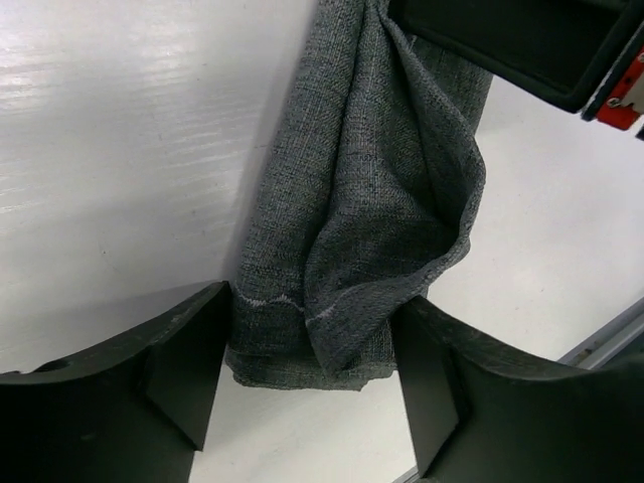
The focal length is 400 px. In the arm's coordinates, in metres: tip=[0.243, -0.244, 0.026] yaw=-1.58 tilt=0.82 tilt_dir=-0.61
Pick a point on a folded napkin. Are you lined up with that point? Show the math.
Folded napkin: at (352, 201)
Going straight down, the gripper lands at: (301, 285)
Offset right in the picture ≈ 0.019 m
Offset up in the picture ≈ 0.032 m
Picture right, in the arm's axes = (cos(yaw), sin(yaw)) = (cos(-1.58), sin(-1.58)) = (-0.009, -1.000)
Picture up, in the arm's axes = (-sin(yaw), cos(yaw)) = (1.000, -0.009)
Move = offset right × picture right + offset up × picture up = 0.019 × (-0.009, -1.000) + 0.032 × (1.000, -0.009) = (0.032, -0.019) m
Goal = tip + move = (0.243, -0.244) + (0.032, -0.019) = (0.275, -0.263) m
Distance to move = √(0.032² + (-0.019)²) = 0.037 m
Lined up (within 0.02 m)? 0.037 ≥ 0.02, so no
